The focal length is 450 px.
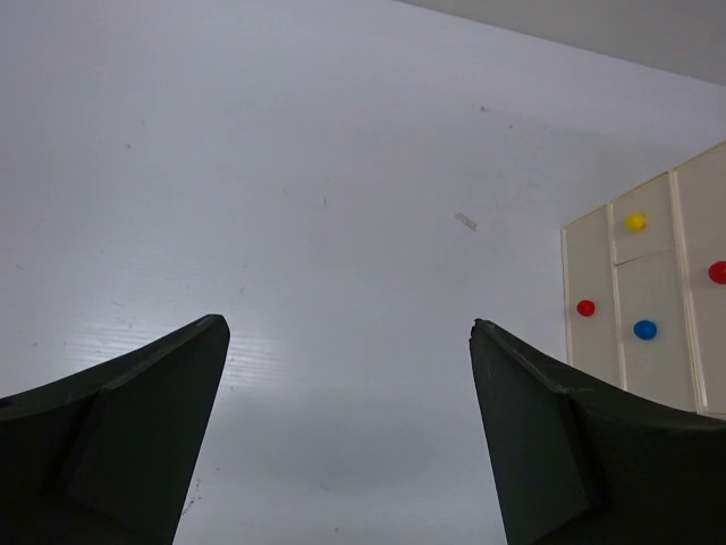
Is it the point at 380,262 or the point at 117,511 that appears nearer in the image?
the point at 117,511

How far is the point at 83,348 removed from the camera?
15.97 inches

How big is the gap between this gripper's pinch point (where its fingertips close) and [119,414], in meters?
0.077

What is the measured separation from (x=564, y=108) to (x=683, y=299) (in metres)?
0.345

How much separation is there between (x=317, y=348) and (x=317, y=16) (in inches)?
16.18

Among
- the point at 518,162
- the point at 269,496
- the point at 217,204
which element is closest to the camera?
the point at 269,496

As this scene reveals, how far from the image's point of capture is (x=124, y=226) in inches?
17.28

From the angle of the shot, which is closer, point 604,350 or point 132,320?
point 132,320

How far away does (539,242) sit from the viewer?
1.833 ft

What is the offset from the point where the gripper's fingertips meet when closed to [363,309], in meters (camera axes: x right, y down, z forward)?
(0.007, 0.019, 0.331)

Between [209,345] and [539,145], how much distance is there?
0.576 meters

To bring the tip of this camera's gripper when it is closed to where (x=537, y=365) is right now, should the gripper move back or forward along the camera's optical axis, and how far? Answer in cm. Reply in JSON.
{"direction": "back", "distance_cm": 5.0}

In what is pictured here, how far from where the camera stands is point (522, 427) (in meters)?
0.099

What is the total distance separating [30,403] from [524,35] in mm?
731

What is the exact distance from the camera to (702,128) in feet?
2.247

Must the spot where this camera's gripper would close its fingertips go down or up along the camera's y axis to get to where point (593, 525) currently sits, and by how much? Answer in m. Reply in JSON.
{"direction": "down", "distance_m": 0.024}

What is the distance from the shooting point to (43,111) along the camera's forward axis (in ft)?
1.461

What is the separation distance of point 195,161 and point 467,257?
1.059ft

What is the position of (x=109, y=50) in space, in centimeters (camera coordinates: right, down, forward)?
(-27.4, -24.5, 47.7)

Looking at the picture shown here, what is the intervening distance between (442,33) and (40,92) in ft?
1.585

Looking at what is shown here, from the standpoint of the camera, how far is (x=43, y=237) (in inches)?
16.47

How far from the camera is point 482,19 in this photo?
2.037 ft

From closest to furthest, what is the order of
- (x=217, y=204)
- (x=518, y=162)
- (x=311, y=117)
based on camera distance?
(x=217, y=204) → (x=311, y=117) → (x=518, y=162)

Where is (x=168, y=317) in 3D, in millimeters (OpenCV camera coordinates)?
(-188, 39, 430)

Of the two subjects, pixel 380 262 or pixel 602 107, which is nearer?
pixel 380 262

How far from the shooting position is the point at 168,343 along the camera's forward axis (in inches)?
4.45

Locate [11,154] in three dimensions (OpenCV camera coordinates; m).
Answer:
(-0.341, -0.118, 0.428)
